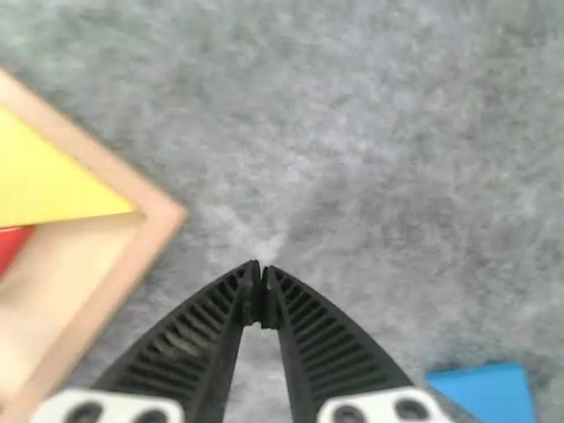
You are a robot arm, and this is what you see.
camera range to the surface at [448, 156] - 148 millimeters
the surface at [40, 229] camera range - 155 millimeters
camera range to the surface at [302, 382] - 82 millimeters
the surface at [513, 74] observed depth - 146 millimeters
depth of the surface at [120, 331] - 157 millimeters
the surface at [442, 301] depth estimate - 152 millimeters
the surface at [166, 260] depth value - 155 millimeters
